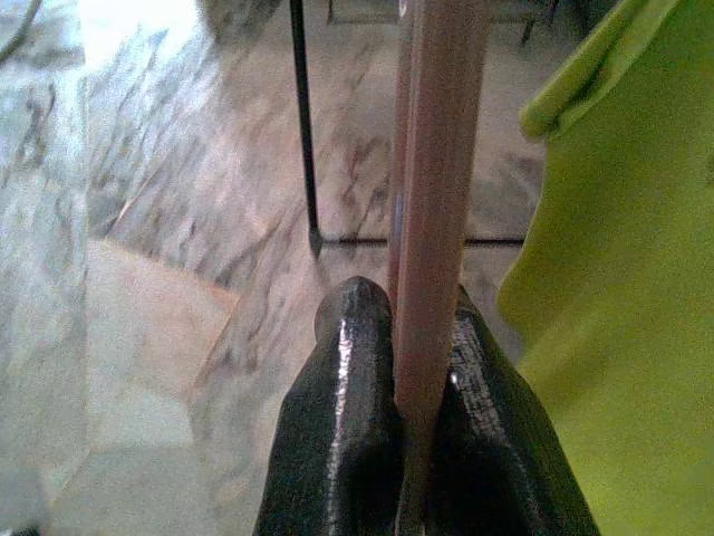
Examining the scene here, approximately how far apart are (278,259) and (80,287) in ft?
1.192

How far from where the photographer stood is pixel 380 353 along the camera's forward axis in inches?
2.60

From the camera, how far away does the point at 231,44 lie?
1080 mm

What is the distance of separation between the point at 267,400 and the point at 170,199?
17.64 inches

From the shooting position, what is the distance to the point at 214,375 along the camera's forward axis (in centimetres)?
76.3

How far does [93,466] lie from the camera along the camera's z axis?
70.5 centimetres

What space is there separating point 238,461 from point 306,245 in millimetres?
390

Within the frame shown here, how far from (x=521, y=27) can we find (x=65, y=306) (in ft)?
3.837

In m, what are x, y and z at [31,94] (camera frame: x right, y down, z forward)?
(-0.725, -0.377, 1.003)

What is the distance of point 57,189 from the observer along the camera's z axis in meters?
0.908

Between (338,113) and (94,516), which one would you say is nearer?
(94,516)

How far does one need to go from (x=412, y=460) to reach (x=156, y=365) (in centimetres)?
80.2

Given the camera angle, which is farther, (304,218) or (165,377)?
(304,218)

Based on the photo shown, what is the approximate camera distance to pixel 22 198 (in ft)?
2.947

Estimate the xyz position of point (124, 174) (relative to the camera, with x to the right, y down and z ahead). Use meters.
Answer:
(-0.478, -0.183, 0.925)

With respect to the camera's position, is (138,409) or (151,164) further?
(151,164)

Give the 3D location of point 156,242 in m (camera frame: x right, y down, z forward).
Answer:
(-0.384, -0.040, 0.864)

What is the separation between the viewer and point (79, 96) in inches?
39.57

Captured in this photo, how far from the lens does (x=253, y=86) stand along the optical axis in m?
1.025

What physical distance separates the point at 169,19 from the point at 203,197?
0.534 m

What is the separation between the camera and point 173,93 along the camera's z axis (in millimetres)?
1014
